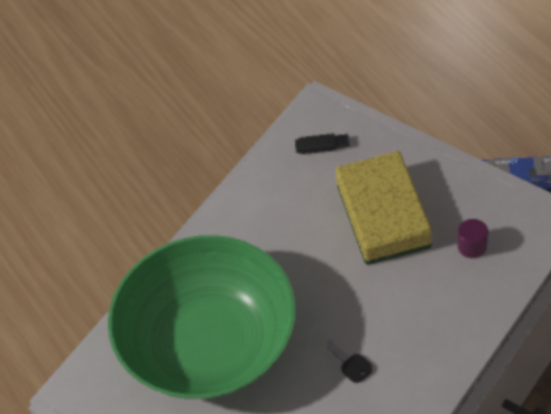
The z-distance from the camera to the USB stick near (320, 142) is 110.6 cm.
From where the picture was taken, the cylinder near (472, 238) is about 101.5 cm away.
Seen from the camera, point (223, 107) lies further off than the key near (351, 364) by about 59.0 cm.
